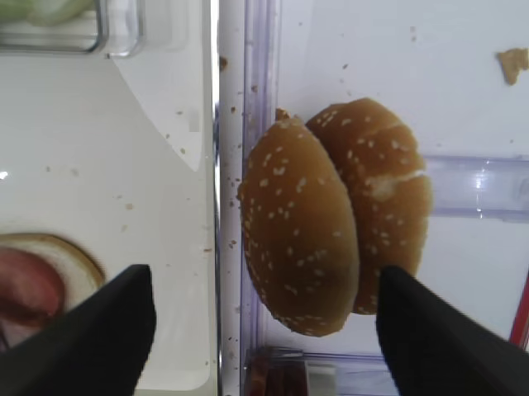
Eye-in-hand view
Tell me how far the end effector's fingertips are from the bun halves at (338, 214). (Unit: mm) Just the number.
Answer:
35
